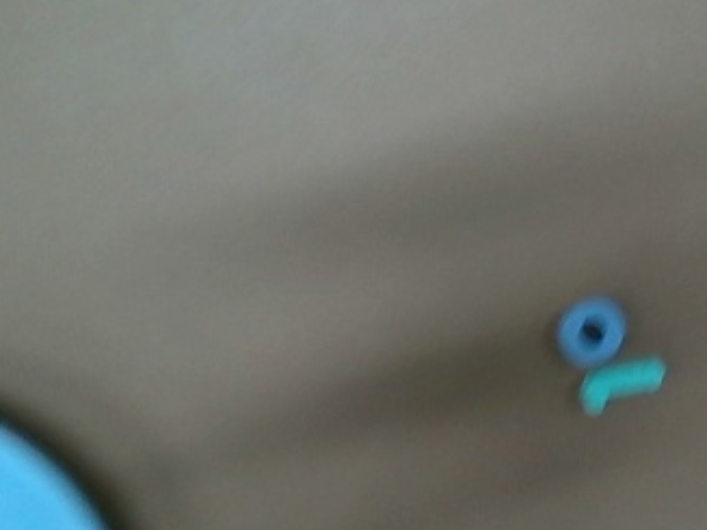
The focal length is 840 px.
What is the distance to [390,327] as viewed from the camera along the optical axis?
33.1cm

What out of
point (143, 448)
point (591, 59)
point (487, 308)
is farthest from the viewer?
point (143, 448)

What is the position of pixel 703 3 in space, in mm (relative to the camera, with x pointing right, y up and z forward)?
(129, 97, 296)

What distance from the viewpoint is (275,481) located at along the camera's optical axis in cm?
34.7

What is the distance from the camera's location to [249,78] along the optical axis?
1.033ft

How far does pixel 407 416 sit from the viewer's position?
1.108ft

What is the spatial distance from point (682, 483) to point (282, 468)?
0.548 feet

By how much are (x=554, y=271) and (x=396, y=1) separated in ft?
0.384

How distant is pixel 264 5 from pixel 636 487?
0.790ft

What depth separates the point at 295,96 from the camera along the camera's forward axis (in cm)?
31.5

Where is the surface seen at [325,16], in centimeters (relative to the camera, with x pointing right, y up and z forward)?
(-0.9, 8.9, 30.8)

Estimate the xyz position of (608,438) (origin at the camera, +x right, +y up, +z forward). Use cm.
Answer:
(10.5, -7.2, 33.4)

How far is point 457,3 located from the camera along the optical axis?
11.94 inches

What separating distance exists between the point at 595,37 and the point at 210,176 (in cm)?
15.2

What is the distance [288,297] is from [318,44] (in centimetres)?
9.5

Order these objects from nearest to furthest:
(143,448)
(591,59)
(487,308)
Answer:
(591,59)
(487,308)
(143,448)

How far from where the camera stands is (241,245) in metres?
0.328

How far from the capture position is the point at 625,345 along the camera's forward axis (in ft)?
1.068

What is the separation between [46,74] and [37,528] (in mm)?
175

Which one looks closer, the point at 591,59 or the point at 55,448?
the point at 591,59

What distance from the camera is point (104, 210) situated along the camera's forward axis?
0.329 metres

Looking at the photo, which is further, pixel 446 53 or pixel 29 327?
pixel 29 327

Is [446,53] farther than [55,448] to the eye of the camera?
No
